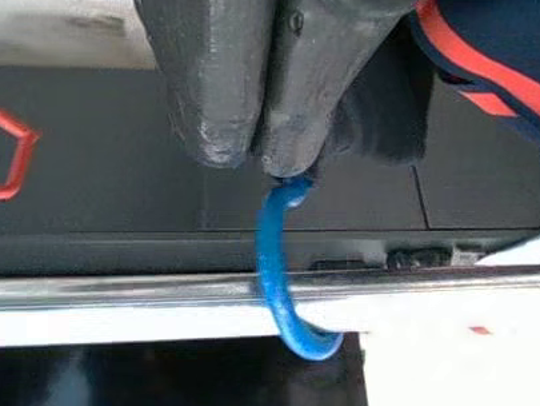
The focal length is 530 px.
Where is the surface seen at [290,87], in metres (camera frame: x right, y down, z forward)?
(0.002, -0.014, 0.066)

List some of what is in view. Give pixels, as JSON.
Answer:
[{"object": "blue hanger", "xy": [280, 270]}, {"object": "rail", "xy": [82, 302]}]

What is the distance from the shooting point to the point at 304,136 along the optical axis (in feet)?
0.249

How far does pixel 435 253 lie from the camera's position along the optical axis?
3.180 ft

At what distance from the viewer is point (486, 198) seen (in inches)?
37.16

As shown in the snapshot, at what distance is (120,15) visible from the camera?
3.477 feet

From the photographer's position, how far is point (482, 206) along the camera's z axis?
3.081 feet

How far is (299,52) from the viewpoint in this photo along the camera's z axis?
0.201ft

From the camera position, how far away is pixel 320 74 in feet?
0.206

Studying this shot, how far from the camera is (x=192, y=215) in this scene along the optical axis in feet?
2.827

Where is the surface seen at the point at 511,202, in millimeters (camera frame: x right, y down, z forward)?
(420, -2, 945)

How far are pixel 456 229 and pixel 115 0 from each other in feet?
2.532
